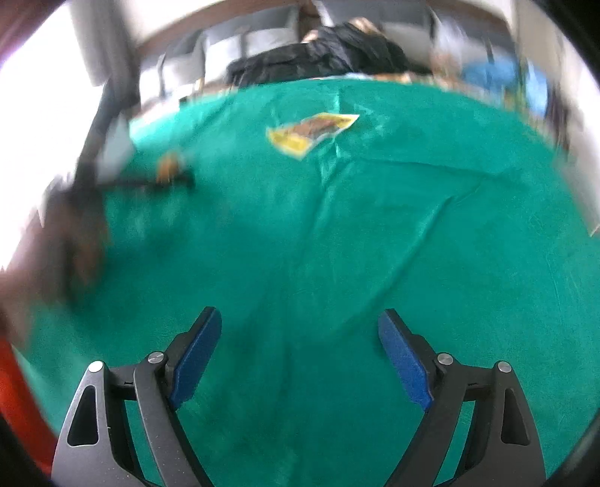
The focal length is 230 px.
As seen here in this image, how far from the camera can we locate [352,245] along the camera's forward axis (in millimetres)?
154

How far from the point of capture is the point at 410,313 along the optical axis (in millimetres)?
119

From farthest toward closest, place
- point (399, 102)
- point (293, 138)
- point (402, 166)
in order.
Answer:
point (399, 102) → point (293, 138) → point (402, 166)

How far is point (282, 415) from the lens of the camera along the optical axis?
9.8cm

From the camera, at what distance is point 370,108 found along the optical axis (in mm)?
285

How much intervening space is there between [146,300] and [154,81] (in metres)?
1.603

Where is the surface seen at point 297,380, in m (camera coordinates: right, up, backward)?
(0.000, -0.070, -0.109)

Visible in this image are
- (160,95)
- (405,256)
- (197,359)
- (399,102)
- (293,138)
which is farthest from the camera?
(160,95)

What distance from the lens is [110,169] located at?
0.325 meters

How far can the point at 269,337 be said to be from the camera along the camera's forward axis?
0.126 meters

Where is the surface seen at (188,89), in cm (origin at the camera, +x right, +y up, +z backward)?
(-64.9, 94.9, -102.9)

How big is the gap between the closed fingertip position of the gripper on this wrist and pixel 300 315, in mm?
4

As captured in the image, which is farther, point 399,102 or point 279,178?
point 399,102

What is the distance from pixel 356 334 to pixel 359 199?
4.16 inches

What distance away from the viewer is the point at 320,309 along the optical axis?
0.131 meters

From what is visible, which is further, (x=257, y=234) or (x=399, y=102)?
(x=399, y=102)

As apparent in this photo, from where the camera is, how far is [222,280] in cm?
15.4

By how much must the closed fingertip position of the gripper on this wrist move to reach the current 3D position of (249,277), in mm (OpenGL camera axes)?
(-33, 17, -23)

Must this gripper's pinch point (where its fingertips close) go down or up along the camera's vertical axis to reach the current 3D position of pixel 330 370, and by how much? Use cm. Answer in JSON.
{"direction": "down", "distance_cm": 2.8}

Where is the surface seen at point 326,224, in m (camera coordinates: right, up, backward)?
(0.021, 0.017, -0.167)

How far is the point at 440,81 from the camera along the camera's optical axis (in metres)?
0.606

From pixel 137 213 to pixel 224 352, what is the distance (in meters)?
0.212

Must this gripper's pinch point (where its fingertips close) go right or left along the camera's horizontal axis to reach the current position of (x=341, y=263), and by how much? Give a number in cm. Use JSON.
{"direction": "right", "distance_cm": 2.7}

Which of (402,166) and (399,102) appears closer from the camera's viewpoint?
(402,166)

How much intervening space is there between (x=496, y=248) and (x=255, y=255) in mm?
184

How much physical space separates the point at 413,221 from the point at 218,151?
250 millimetres

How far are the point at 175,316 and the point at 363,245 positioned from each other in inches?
5.55
